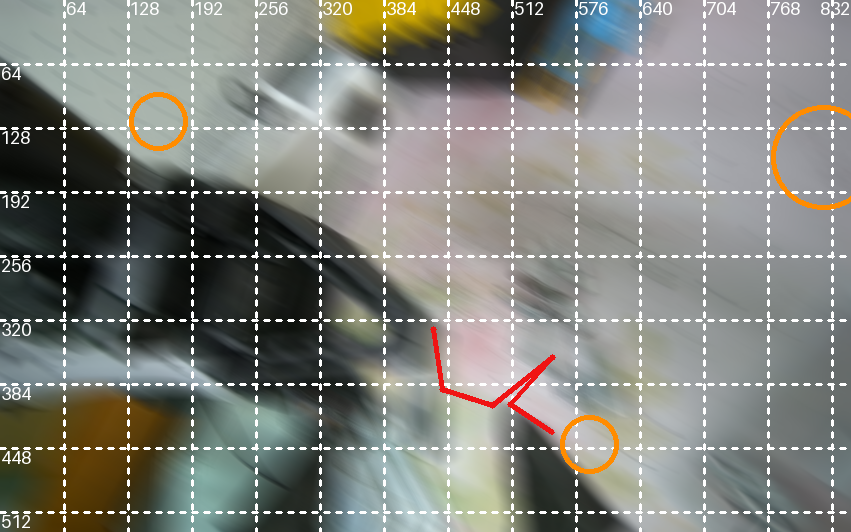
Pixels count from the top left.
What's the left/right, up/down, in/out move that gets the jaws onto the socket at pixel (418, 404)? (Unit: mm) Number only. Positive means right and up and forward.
-2, 4, 6
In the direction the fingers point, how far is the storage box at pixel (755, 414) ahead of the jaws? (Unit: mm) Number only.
61
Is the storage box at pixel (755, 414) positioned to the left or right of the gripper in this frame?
right
